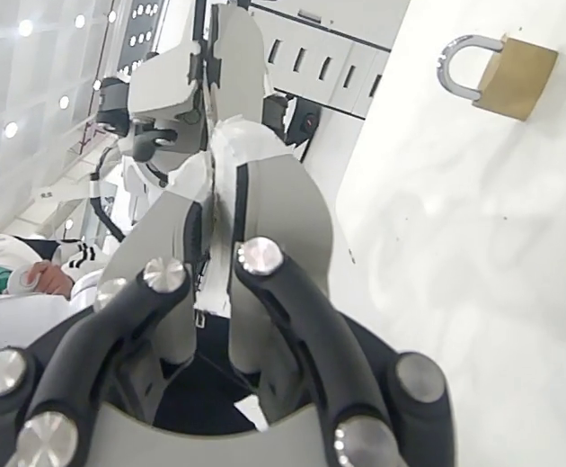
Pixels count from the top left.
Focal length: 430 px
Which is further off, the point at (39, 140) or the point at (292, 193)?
point at (39, 140)
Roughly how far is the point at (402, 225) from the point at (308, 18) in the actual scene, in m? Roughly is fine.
2.1
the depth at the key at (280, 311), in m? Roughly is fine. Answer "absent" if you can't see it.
absent
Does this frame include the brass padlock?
yes
